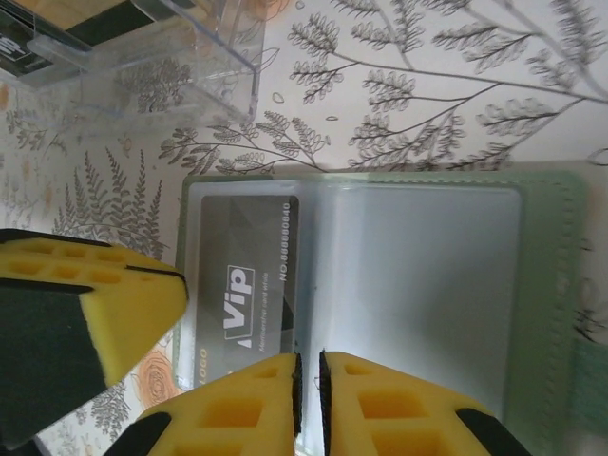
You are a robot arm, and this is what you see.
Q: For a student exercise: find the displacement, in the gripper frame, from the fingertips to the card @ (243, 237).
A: That's 2.5 cm to the left, 0.8 cm up and 5.9 cm forward.
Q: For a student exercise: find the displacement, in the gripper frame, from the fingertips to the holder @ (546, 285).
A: That's 6.1 cm to the right, 1.8 cm up and 1.0 cm forward.
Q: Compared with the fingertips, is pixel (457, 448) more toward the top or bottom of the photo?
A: Pixel (457, 448) is nearer the bottom of the photo than the fingertips.
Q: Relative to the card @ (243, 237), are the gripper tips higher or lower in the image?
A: In the image, the gripper tips appear lower than the card @ (243, 237).
